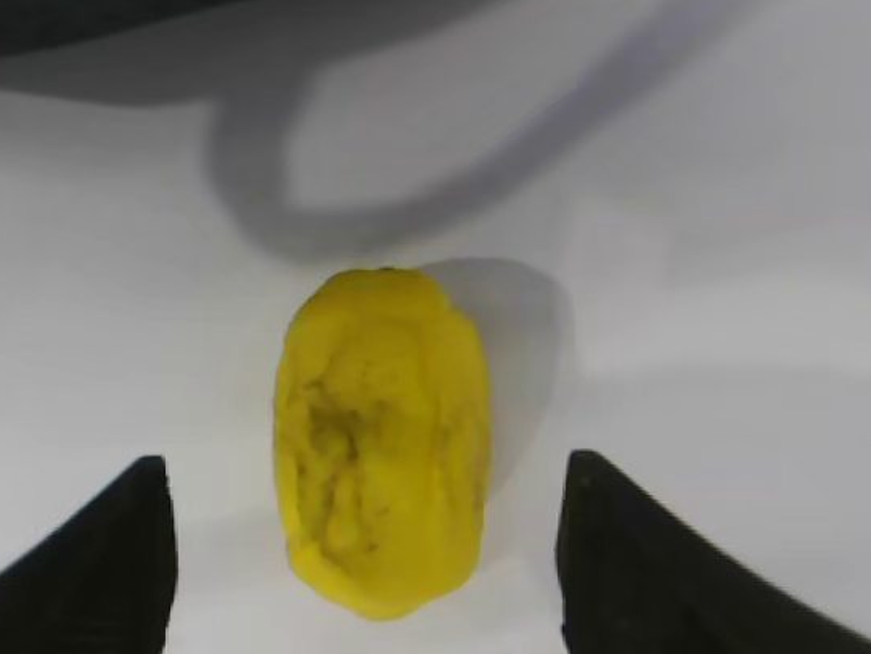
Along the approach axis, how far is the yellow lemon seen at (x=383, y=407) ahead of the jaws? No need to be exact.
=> 3 centimetres
